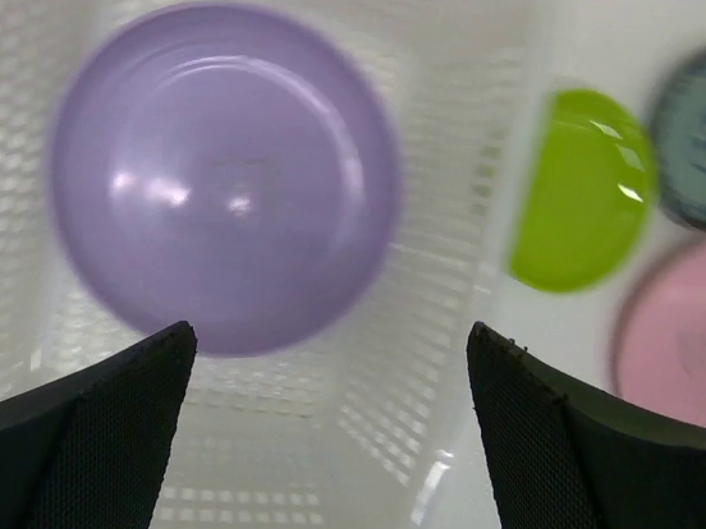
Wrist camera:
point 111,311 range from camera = 29.0 centimetres
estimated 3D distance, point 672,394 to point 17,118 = 52.4 centimetres
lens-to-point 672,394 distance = 44.7 centimetres
